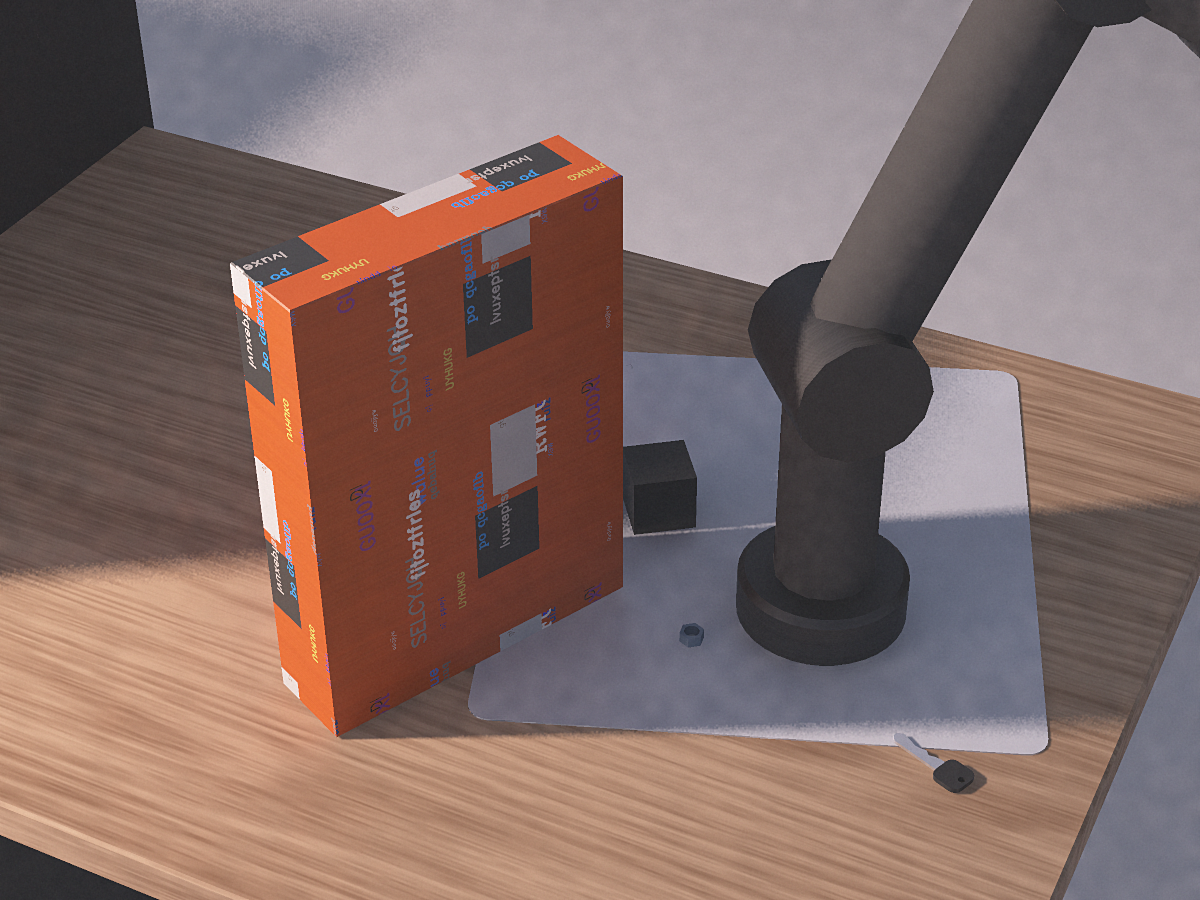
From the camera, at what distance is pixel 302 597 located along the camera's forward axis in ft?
3.88

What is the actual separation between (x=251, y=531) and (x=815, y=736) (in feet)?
1.25

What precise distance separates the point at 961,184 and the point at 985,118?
0.04 meters

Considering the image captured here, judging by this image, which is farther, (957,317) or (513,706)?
(957,317)

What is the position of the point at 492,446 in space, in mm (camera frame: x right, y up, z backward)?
(-58, 2, -1187)

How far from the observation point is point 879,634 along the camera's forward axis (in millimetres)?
1259

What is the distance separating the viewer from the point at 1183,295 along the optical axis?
3.22 meters

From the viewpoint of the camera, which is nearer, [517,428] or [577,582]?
[517,428]

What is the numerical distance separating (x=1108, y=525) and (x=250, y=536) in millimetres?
528

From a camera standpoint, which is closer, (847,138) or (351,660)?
(351,660)

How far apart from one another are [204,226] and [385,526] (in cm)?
55.8

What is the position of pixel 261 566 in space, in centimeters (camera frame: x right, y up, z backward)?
(-20.5, -7.0, -134.1)

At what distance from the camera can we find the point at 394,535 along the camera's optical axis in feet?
3.85

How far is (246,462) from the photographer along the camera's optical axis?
1.42 metres

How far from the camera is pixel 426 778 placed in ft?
3.94

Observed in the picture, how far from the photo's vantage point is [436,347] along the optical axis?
3.687ft

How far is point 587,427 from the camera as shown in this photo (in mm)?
1229
